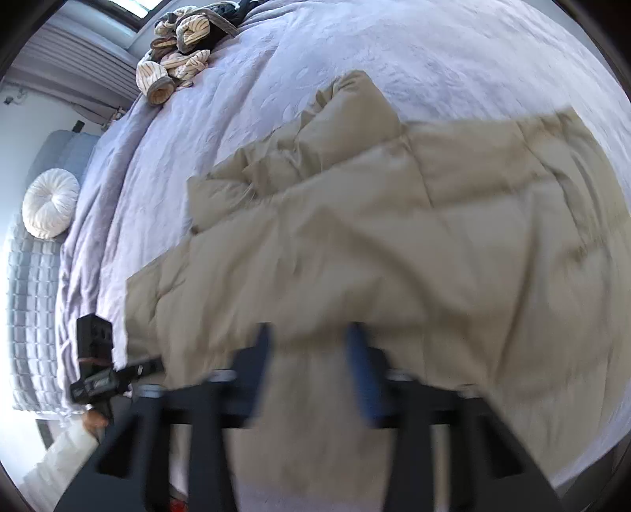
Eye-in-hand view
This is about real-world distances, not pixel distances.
Prompt: dist point [273, 81] to point [135, 123]?
Response: 0.551 meters

Prompt: How much more distant from the viewpoint is point [147, 195] than point [221, 415]?
Response: 0.365 meters

Prompt: Seen from the camera, which is farther off, point [409, 90] or point [273, 81]?
Response: Point [273, 81]

Prompt: Estimate the distance from the camera to point [200, 91].
Response: 0.420 meters

Prompt: Distance of point [135, 123] from the lens?
Response: 0.515 meters

Prompt: Distance between point [147, 195] and point [191, 112] please
Response: 0.207 meters

Prompt: Depth of point [191, 112] from the viewer?
Response: 0.406 meters

